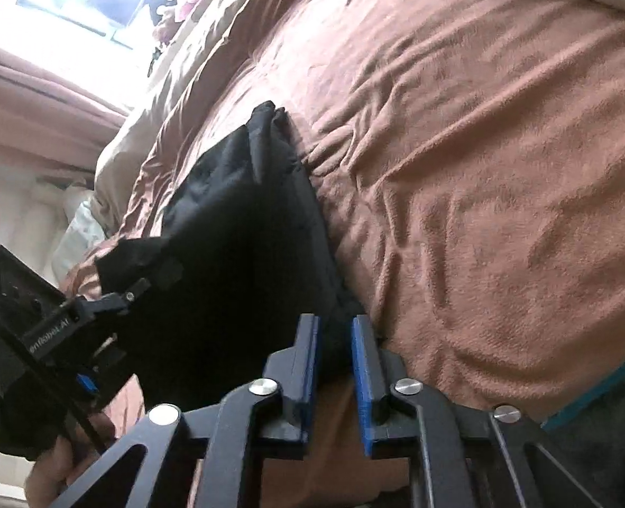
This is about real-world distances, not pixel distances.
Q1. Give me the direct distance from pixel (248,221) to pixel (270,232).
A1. 0.7 inches

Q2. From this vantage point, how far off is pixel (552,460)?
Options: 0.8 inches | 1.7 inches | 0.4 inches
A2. 1.7 inches

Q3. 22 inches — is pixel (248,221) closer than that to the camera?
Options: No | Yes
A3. Yes

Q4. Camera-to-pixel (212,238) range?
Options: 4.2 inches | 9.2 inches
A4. 9.2 inches

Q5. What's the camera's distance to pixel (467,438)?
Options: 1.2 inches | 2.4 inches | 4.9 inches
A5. 2.4 inches

